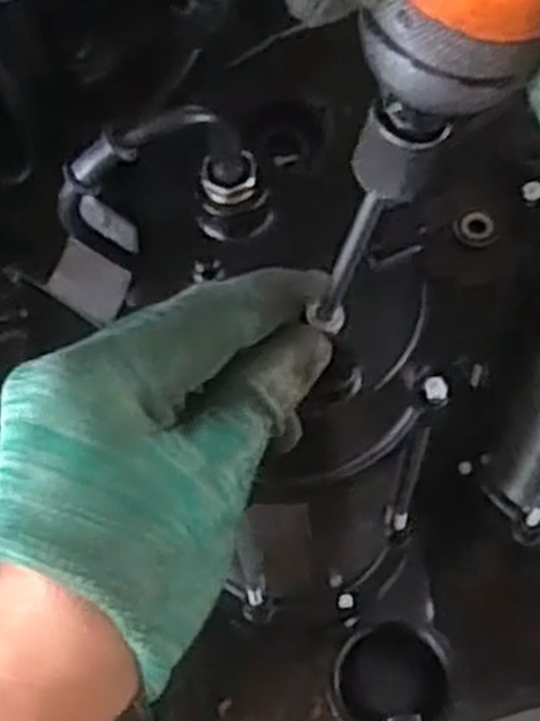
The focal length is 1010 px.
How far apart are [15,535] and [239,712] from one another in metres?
0.42

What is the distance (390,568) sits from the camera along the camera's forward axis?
1.950 feet

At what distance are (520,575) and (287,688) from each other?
0.18m

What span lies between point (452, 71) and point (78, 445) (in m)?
0.14

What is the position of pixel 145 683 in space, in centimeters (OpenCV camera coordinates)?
(-3.5, 9.2, 27.9)

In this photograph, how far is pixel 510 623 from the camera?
27.19 inches

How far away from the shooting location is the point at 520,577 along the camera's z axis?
697 mm

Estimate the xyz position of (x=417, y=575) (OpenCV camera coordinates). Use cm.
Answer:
(8.9, 13.1, 60.4)

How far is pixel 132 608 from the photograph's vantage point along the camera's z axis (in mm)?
267

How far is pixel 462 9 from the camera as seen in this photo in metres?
0.19

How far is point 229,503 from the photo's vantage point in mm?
294

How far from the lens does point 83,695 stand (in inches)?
10.44

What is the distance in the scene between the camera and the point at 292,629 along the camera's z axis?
667 mm

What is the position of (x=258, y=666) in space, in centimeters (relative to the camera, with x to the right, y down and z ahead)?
(-0.8, 20.6, 66.2)

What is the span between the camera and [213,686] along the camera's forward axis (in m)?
0.66

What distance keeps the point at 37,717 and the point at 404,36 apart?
189 millimetres

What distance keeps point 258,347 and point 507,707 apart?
17.97 inches

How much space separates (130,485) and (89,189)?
133 mm
